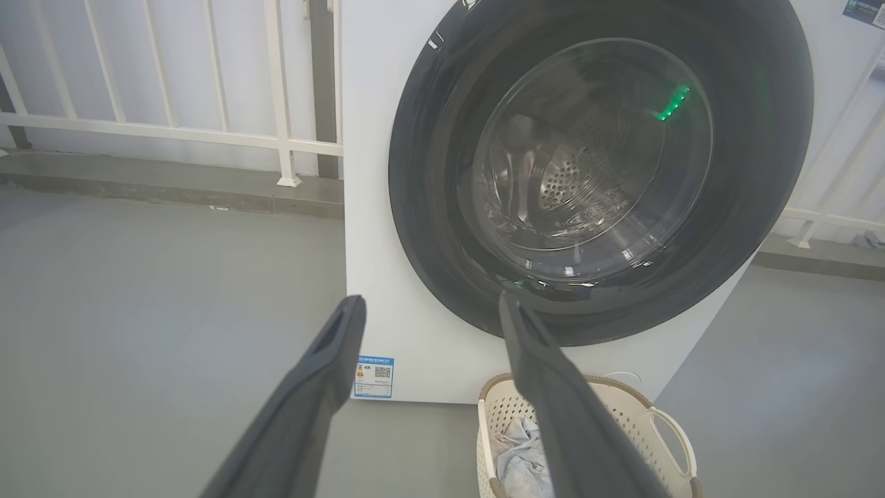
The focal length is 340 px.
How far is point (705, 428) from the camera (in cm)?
64.8
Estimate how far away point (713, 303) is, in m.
0.515
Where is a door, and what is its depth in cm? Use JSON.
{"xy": [429, 173], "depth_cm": 37.2}
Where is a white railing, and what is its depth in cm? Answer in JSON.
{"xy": [172, 131], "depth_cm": 106.5}
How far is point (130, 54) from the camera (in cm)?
94.7
